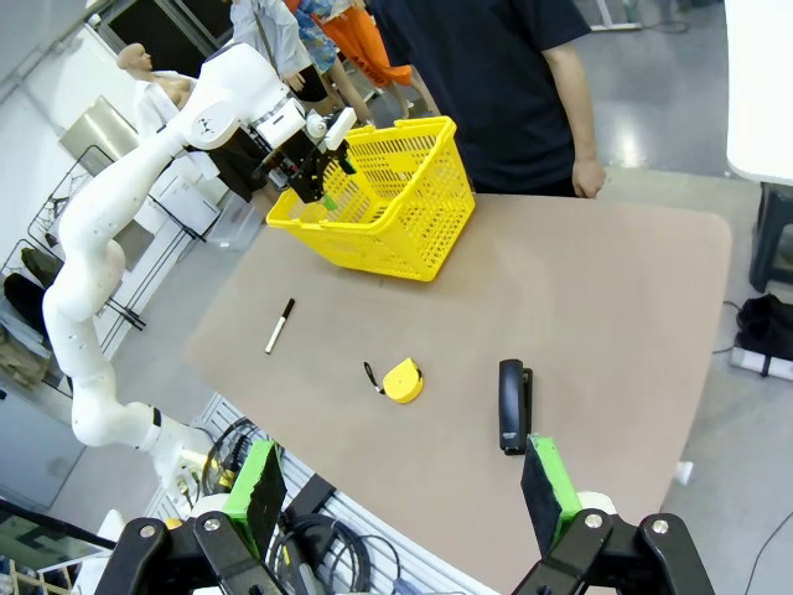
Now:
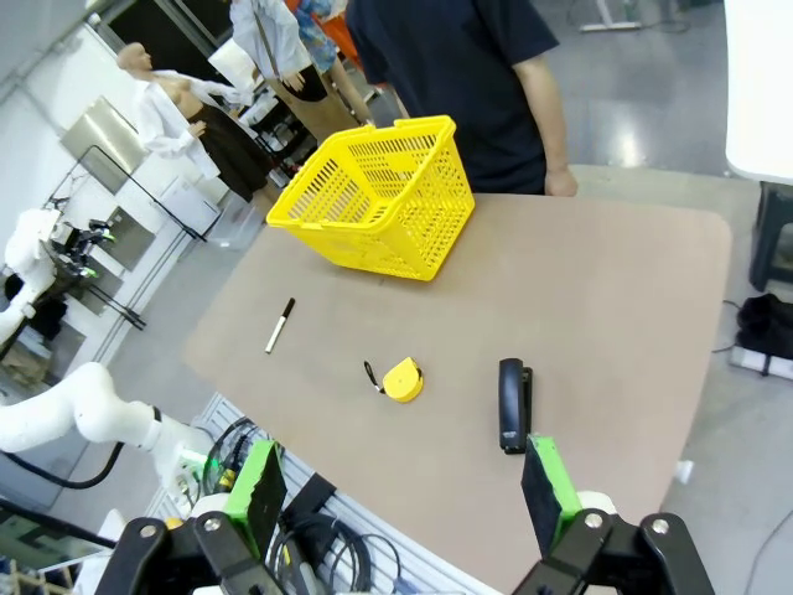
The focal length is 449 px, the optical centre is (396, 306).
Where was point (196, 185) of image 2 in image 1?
[195, 185]
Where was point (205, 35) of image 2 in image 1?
[205, 35]
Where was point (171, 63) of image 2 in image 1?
[171, 64]
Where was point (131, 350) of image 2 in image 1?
[131, 350]
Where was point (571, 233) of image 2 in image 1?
[572, 234]
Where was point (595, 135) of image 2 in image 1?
[595, 136]
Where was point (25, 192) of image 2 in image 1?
[24, 192]
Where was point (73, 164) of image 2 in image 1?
[73, 163]
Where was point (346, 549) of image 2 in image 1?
[345, 550]
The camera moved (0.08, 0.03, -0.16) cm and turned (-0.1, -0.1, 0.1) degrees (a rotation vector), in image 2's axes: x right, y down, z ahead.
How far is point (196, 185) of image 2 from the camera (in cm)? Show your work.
Same point in image 1: (195, 185)
Lens distortion: too large to triangulate
Depth by eye ≈ 398.3 cm
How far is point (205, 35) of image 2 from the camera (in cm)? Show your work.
Same point in image 1: (205, 35)
Lens distortion: too large to triangulate
Depth by eye ≈ 371.6 cm
